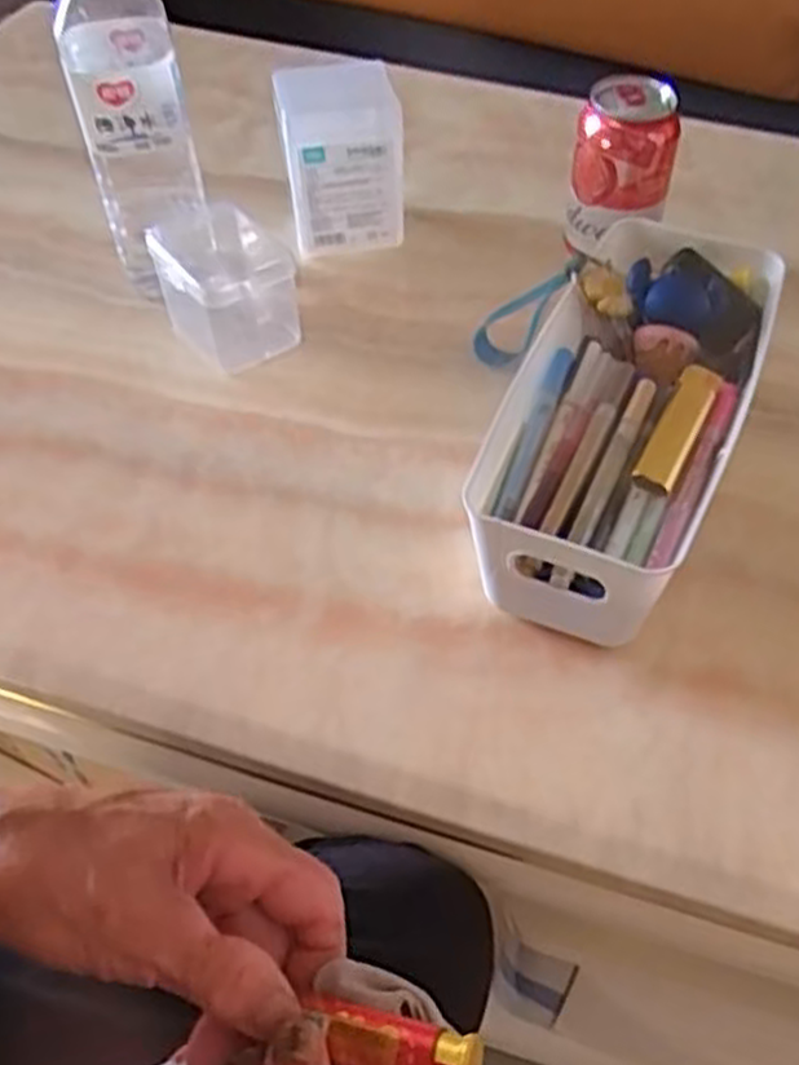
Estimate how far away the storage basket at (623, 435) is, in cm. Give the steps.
Endpoints: (701, 240), (530, 624)
Real size ≈ 22.7 cm
Size in the image = √((701 − 530)² + (624 − 240)²) = 420 px
Focal length ≈ 960 px
Distance from the camera = focal length × real size / size in the image = 960 × 22.7 / 420 = 51.9 cm
